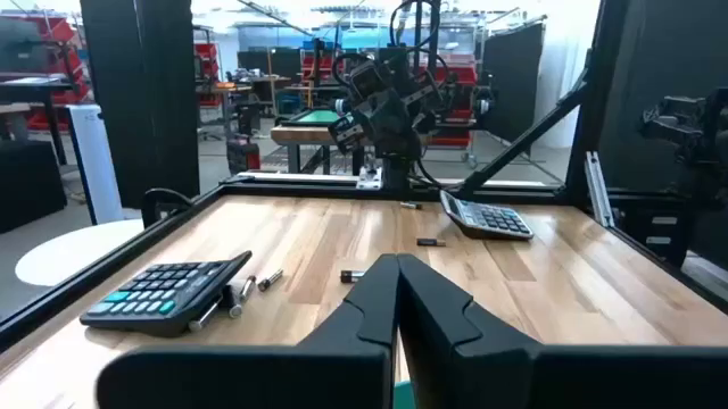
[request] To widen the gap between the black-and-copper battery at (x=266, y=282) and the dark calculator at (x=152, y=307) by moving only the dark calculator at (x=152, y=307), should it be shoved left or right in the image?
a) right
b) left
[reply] b)
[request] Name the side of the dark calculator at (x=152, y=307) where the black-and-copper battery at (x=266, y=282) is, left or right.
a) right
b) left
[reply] a)
